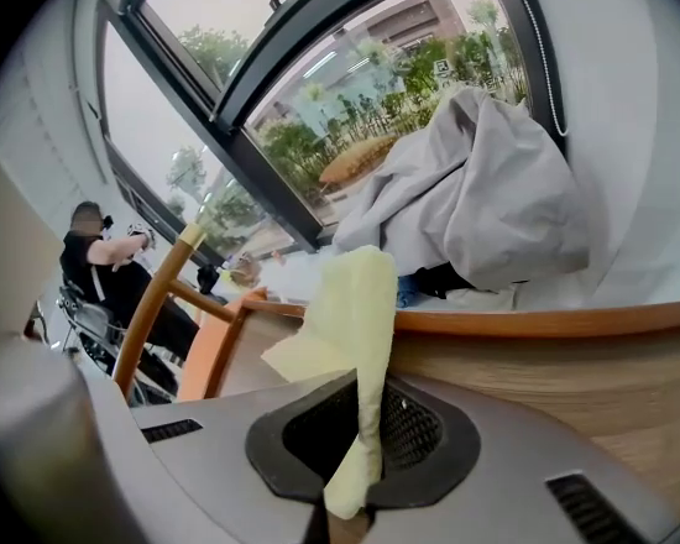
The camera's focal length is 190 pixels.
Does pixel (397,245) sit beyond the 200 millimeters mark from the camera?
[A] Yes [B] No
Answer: A
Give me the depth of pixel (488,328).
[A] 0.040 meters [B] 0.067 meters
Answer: B
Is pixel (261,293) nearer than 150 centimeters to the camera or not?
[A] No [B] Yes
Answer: B
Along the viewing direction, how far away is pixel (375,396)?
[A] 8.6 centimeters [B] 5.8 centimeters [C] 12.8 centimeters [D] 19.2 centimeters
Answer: A
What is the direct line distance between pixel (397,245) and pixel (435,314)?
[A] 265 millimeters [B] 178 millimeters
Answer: A
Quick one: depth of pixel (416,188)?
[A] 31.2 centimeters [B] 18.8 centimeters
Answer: A
